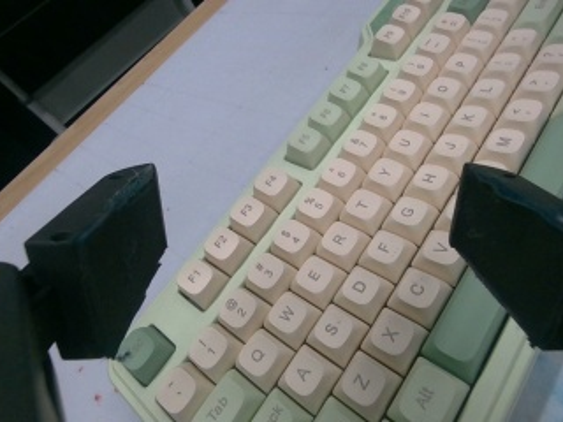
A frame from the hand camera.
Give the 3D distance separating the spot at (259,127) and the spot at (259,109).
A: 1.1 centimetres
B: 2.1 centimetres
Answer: B
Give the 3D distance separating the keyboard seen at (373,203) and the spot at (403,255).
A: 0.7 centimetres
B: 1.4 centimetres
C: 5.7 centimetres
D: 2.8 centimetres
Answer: D
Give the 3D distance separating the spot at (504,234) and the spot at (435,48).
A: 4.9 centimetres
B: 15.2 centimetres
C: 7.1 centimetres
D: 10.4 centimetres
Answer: B
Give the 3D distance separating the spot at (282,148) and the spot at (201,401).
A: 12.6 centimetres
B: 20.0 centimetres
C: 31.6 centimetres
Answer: A
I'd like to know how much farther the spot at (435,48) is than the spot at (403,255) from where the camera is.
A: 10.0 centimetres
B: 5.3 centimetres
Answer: B
